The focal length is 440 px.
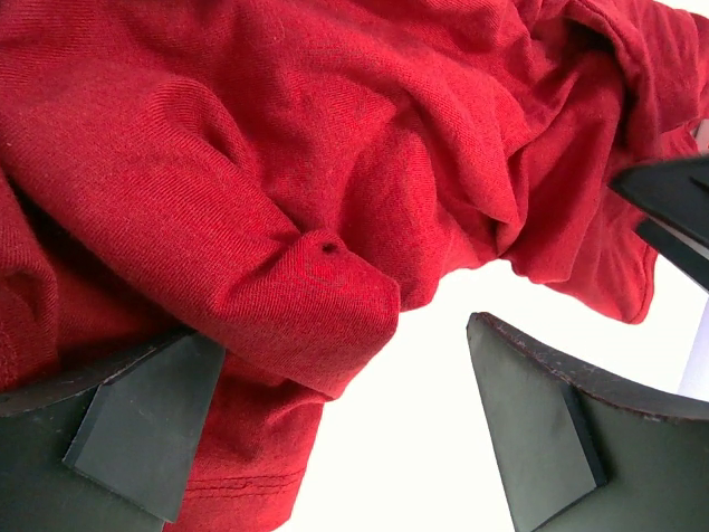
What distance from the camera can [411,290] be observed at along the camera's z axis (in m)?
0.14

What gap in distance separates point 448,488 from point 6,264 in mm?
245

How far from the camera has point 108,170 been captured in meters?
0.09

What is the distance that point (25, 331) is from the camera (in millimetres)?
89

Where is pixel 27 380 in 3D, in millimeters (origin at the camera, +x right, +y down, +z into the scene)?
(-69, 24, 92)

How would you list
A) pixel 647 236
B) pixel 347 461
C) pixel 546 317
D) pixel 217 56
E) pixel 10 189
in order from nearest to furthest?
pixel 10 189, pixel 217 56, pixel 347 461, pixel 647 236, pixel 546 317

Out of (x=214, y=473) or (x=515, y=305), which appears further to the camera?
(x=515, y=305)

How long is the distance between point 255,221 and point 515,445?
0.08 m

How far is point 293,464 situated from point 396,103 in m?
0.12

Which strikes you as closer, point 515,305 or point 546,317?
point 515,305

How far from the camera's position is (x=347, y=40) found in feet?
0.41

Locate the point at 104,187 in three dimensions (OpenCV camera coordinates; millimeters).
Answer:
(-51, -16, 89)

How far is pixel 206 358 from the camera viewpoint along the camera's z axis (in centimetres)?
13.3

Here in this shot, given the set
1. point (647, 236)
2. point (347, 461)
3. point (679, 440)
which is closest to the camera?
point (679, 440)

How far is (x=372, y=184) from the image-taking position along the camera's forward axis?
139 mm

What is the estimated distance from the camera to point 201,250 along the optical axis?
9.4 cm

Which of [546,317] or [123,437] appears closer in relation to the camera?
[123,437]

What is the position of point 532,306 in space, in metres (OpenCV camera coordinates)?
(0.107, 0.025, 0.261)

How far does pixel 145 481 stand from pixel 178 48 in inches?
4.12

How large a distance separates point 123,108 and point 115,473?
76 mm

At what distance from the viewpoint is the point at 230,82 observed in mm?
118

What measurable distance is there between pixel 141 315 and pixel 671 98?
25.4 centimetres

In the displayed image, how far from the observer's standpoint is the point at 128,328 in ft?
0.36
